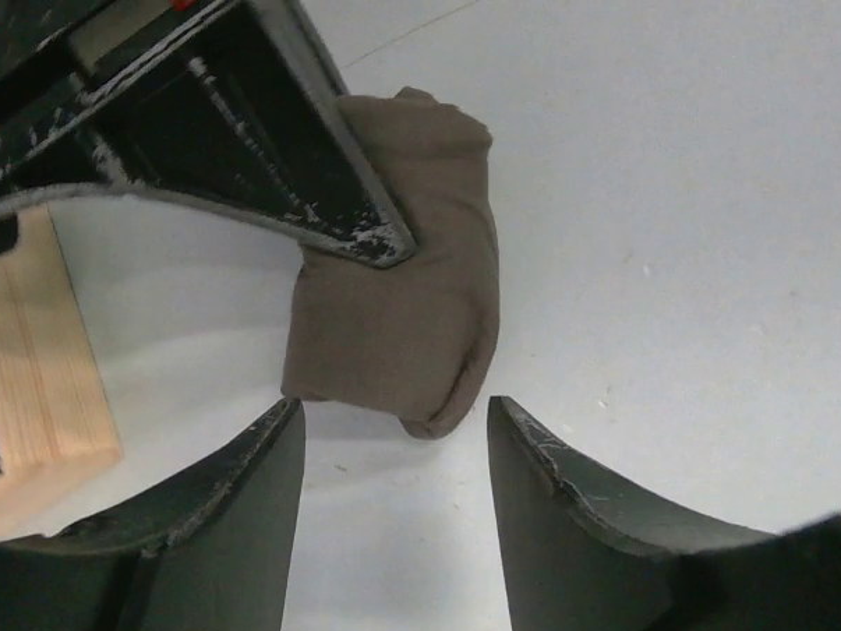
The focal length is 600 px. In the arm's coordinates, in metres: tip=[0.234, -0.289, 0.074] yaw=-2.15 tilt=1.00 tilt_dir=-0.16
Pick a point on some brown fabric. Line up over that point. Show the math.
Brown fabric: pixel (391, 348)
Going straight down, the gripper lands at: (497, 393)
Offset right in the image ≈ -0.021 m
Offset up in the image ≈ 0.016 m
Image right, in the arm's axes = (cos(yaw), sin(yaw)) = (cos(-2.15), sin(-2.15)) = (-0.547, -0.837)
Image up, in the arm's axes = (-sin(yaw), cos(yaw)) = (0.837, -0.547)
Move = offset right × image right + offset up × image up = -0.021 × (-0.547, -0.837) + 0.016 × (0.837, -0.547) = (0.025, 0.009) m
New position = tip + move = (0.234, -0.289) + (0.025, 0.009) = (0.259, -0.280) m
Distance to move = √(0.025² + 0.009²) = 0.027 m
Already lined up (within 0.02 m)? 0.027 ≥ 0.02, so no
